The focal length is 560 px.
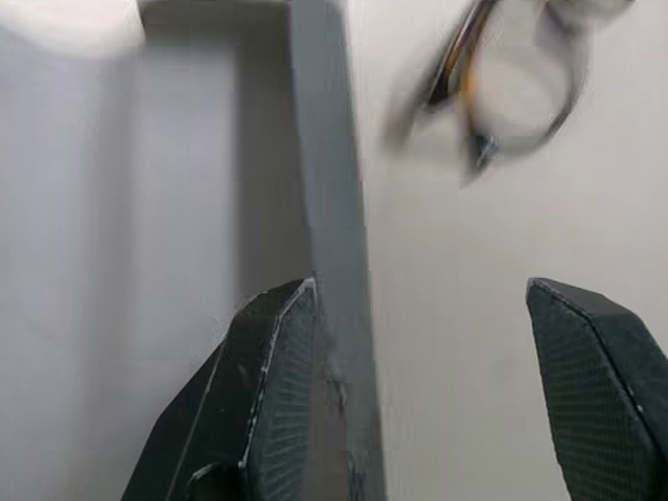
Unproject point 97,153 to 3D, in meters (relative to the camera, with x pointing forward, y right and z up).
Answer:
(0.159, -0.066, 0.027)

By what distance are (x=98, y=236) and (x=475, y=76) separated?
0.399ft

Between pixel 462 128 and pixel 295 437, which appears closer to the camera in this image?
pixel 295 437

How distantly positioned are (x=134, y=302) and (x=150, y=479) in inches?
3.55

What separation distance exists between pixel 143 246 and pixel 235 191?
0.028 m

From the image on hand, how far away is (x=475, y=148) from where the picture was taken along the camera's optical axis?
0.546 ft

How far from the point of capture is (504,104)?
172 millimetres

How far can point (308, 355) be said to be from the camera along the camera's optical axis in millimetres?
96

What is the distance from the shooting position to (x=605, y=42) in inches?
7.15

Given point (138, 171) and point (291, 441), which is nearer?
point (291, 441)

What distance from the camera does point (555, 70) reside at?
0.177 metres

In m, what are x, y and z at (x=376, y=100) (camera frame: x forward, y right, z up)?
(0.169, 0.013, 0.046)

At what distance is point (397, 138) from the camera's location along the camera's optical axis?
16.5 cm

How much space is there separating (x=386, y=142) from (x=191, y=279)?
6.8 cm

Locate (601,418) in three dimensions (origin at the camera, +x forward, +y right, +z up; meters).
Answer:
(0.070, 0.035, -0.022)

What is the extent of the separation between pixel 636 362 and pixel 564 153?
115 mm

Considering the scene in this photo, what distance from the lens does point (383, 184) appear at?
16.0 cm

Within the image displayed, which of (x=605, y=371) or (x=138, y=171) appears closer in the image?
(x=605, y=371)

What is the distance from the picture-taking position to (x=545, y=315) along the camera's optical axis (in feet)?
0.311

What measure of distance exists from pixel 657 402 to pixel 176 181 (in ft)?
0.430

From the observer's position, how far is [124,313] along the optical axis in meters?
0.144
